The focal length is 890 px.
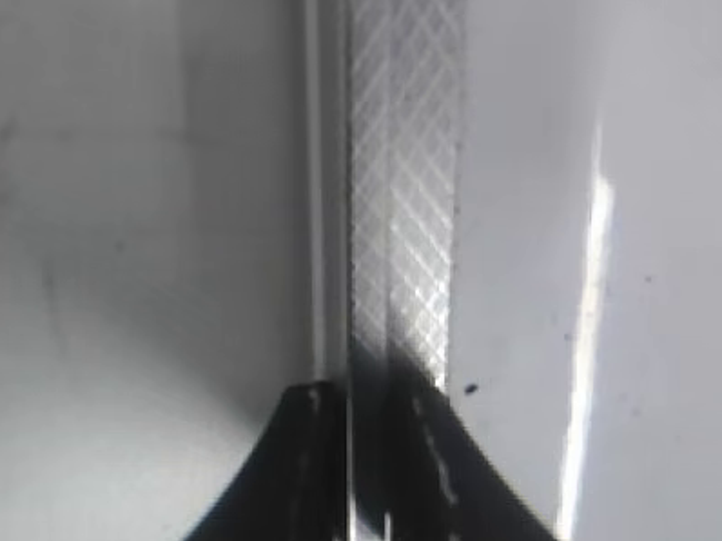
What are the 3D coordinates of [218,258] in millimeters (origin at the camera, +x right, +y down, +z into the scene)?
(-21, -2, 131)

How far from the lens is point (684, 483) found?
178 mm

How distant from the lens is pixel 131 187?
0.12 m

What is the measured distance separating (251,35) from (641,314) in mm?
85

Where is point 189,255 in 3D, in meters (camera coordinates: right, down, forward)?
(-0.025, -0.002, 0.130)

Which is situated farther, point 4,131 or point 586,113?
point 586,113

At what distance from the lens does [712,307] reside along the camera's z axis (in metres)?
0.16

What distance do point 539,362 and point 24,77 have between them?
0.10 metres

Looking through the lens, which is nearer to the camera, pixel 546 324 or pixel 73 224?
pixel 73 224

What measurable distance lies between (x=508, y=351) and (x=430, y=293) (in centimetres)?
2.4

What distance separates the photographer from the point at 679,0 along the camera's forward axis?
0.450ft

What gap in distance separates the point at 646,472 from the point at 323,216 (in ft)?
0.28

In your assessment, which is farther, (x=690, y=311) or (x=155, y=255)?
(x=690, y=311)

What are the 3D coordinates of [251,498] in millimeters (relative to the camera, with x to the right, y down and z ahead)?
(-11, 23, 90)

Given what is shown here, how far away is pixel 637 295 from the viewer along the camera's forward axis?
0.16 m

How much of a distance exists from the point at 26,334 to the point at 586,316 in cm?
9.1

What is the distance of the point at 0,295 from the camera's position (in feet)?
0.40

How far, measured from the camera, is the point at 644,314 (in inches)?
6.30

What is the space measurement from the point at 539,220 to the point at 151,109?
0.07m

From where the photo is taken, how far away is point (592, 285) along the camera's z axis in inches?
6.07

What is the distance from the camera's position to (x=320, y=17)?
4.77 inches
